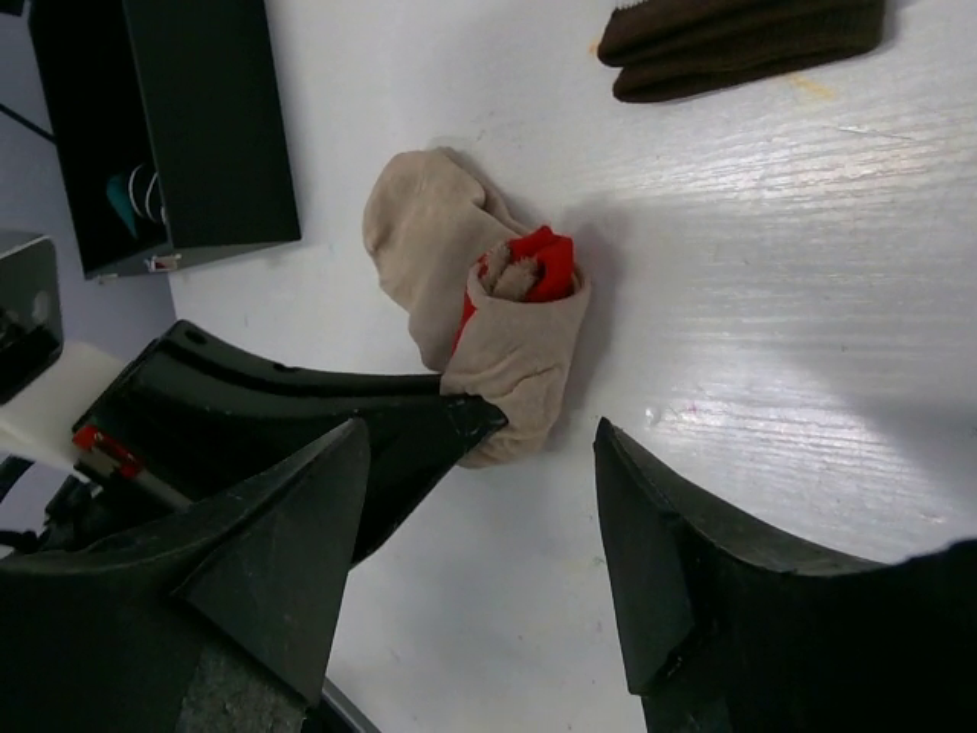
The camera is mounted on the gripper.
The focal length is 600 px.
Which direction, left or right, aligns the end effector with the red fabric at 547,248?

Easy: right.

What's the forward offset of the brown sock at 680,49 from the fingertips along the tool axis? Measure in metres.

About 0.087 m along the axis.

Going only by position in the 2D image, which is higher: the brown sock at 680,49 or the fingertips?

In the 2D image, the brown sock at 680,49 appears higher than the fingertips.

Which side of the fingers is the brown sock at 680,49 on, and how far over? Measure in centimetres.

It's 5.3 cm right.

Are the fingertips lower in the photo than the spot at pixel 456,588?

Nope.

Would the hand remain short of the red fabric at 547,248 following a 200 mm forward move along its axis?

Nope

